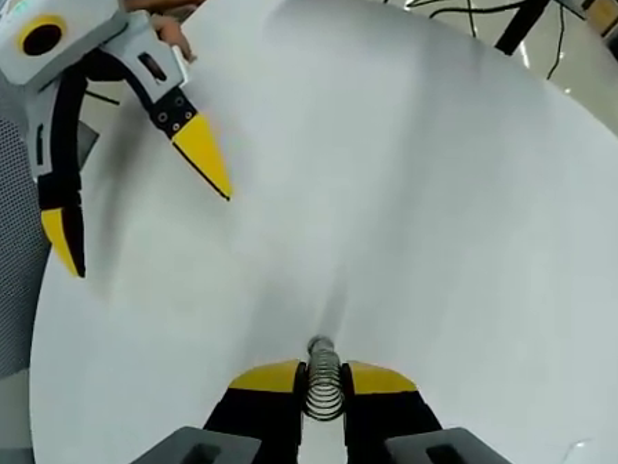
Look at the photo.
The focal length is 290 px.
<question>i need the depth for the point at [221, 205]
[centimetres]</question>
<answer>20.5 centimetres</answer>
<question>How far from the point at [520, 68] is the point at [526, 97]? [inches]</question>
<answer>2.3 inches</answer>
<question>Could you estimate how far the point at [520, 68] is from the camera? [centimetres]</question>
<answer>25.8 centimetres</answer>
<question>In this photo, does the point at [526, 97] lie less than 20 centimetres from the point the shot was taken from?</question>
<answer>no</answer>
